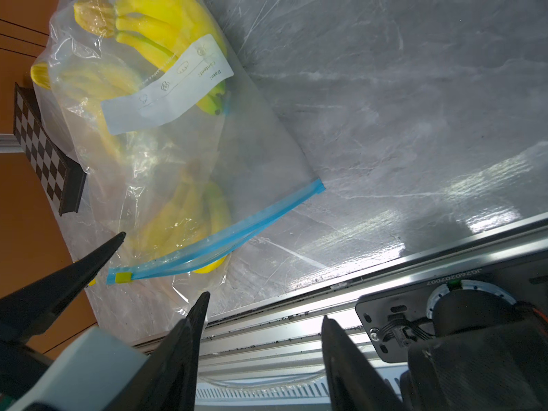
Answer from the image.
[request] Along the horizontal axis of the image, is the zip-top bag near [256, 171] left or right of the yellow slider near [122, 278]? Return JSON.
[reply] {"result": "right"}
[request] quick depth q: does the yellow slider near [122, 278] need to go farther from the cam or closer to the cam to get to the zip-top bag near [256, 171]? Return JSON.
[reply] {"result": "farther"}
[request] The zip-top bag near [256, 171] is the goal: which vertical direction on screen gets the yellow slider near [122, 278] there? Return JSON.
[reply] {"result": "up"}
